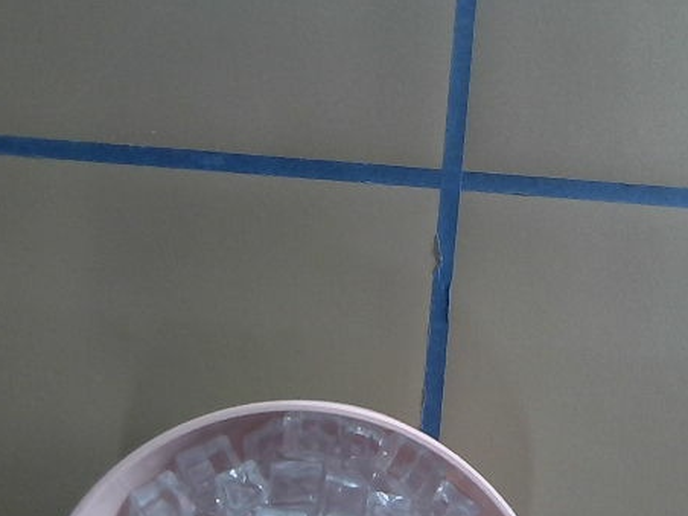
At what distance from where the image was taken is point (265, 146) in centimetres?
36.2

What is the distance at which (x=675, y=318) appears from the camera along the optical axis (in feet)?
1.132

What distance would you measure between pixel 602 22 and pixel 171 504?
305 millimetres

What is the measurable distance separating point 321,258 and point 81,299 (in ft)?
0.408

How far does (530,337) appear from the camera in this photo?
1.151 ft

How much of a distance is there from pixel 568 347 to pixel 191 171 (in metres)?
0.212

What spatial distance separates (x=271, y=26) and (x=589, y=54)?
0.162 metres

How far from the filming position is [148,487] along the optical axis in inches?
12.09

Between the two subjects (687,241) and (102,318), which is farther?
(102,318)

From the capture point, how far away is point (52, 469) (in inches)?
14.64

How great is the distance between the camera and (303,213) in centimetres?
36.0

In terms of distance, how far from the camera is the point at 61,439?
371 millimetres

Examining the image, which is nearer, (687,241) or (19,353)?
(687,241)

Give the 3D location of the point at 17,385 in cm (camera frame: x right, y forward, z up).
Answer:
(-16.6, 37.3, -6.5)

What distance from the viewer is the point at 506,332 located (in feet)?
1.155

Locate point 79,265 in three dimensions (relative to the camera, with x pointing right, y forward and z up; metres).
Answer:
(-0.134, 0.370, -0.004)

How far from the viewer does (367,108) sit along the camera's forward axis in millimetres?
357

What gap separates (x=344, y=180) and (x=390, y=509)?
0.521 ft

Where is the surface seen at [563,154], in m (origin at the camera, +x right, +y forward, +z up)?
(0.111, 0.349, 0.053)

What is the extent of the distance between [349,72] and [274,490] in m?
0.204
